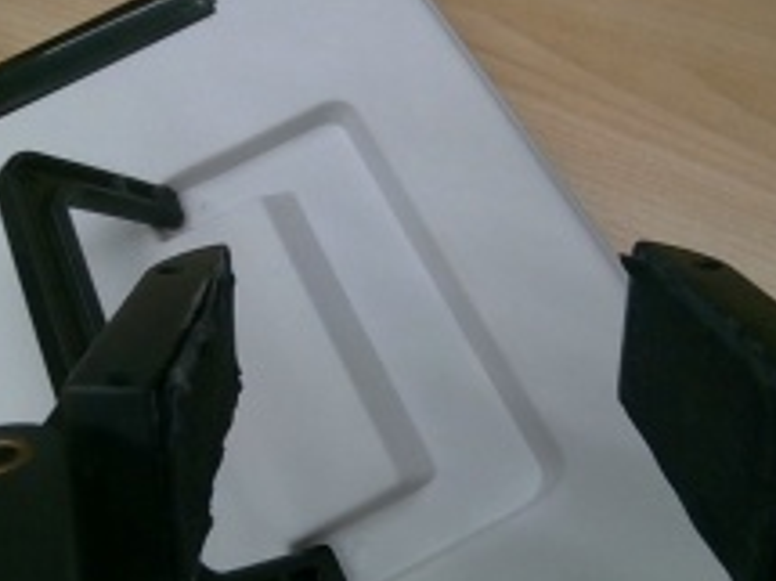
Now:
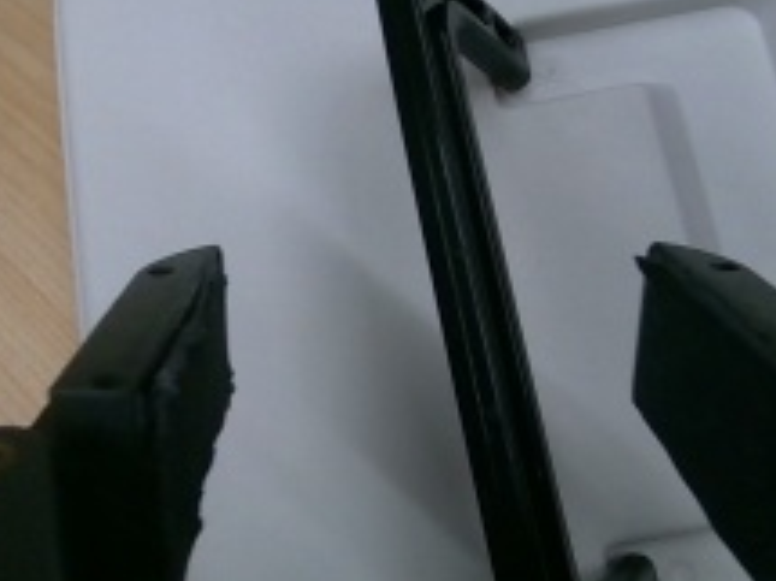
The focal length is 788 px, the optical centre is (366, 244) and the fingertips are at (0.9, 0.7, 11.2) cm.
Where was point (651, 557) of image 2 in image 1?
[336, 541]
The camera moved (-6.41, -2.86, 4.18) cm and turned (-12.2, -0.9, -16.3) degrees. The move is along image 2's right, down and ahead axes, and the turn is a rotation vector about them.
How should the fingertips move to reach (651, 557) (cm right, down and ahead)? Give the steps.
In image 1: (336, 541)
Lens distortion: small
Without the rotation = (336, 541) rotated by (12.2, 0.9, 16.3) degrees = (295, 346)
Disparity in x = 295 − 651 = -356 px
Pixels from centre = 295 − 366 = -71 px
Depth = (focal length × move right − pixels from centre × move ahead) ÷ disparity = (788 × (-6.41) − (-71) × 4.18) ÷ (-356) = (-5051.08 − (-296.78)) ÷ (-356) = -4754.3 ÷ (-356) = 13.4 cm
Right of the camera = (x − centre x) × depth ÷ focal length = (651 − 366) × 13.4 ÷ 788 = 4.8 cm
Down from the camera = (y − centre y) × depth ÷ focal length = (557 − 244) × 13.4 ÷ 788 = 5.3 cm
Offset = (right, down, depth) − fingertips = (4.8, 5.3, 13.4) − (0.9, 0.7, 11.2) = (3.9, 4.6, 2.2) cm
Between the fingers? no
